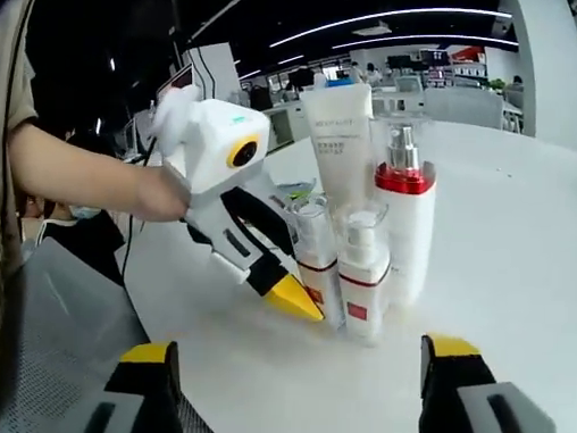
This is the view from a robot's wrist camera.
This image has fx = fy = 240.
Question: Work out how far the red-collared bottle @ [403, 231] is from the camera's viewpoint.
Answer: Seen from the camera, the red-collared bottle @ [403, 231] lies at a depth of 14.8 centimeters.

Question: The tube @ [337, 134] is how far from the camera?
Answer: The estimated depth of the tube @ [337, 134] from the camera is 16.6 centimeters.

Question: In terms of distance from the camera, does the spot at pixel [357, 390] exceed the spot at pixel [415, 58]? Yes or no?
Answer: no

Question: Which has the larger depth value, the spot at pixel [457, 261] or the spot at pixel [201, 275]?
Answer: Measured from the camera, the farther of the spot at pixel [457, 261] and the spot at pixel [201, 275] is the spot at pixel [201, 275].

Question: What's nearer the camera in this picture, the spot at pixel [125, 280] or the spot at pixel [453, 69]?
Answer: Between the spot at pixel [125, 280] and the spot at pixel [453, 69], the lens is nearest to the spot at pixel [125, 280].

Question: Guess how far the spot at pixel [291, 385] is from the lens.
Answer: Looking through the camera, the spot at pixel [291, 385] is about 15.4 centimeters away.

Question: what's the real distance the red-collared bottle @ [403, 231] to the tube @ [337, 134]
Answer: A string stretched from the red-collared bottle @ [403, 231] to the tube @ [337, 134] would measure 8.3 centimeters.

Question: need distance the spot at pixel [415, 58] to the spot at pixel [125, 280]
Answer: The distance from the spot at pixel [415, 58] to the spot at pixel [125, 280] is 532.9 centimeters.

